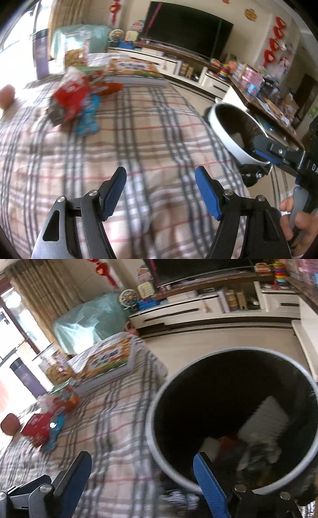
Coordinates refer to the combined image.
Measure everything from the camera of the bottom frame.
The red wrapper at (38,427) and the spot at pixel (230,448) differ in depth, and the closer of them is the spot at pixel (230,448).
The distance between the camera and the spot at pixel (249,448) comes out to 21.3 cm.
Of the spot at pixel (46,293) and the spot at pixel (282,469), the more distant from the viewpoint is the spot at pixel (46,293).
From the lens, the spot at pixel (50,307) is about 195.7 cm away.
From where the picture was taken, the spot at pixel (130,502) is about 14.0 cm away.
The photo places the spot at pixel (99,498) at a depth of 15.7 cm.
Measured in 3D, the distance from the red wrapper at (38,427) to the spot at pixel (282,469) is 43.1 cm.
